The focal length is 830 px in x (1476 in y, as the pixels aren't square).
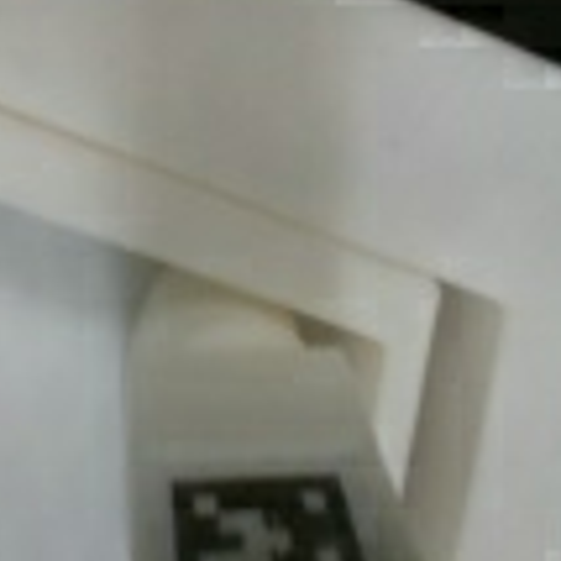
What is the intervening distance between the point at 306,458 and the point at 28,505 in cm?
7.5

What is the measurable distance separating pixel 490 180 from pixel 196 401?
51 millimetres

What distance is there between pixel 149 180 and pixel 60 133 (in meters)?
0.013

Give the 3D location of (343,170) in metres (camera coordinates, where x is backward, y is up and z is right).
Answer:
(-0.120, 0.009, 0.009)

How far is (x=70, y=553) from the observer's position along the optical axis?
5.86 inches

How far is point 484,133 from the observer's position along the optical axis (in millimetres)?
123

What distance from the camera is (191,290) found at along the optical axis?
0.113 meters

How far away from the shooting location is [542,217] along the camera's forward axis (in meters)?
0.127

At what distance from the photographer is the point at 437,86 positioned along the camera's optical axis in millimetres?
121

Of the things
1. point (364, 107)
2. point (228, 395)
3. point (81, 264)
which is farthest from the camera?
point (81, 264)

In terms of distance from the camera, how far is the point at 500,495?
0.440 ft

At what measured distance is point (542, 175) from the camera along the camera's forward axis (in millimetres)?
126

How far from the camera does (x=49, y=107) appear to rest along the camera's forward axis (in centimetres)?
11.2

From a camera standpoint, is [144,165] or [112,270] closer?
[144,165]

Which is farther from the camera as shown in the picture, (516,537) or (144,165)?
(516,537)

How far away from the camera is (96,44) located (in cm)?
11.1

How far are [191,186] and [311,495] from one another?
4.1 centimetres

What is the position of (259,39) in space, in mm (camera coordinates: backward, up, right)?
(-115, 19, -3)

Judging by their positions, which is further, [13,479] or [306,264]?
[13,479]

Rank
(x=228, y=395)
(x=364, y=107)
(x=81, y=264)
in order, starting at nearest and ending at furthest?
(x=228, y=395)
(x=364, y=107)
(x=81, y=264)

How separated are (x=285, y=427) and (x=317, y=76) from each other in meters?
0.035

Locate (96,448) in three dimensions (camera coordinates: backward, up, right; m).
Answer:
(-0.147, -0.017, -0.033)

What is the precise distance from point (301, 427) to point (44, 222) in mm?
64
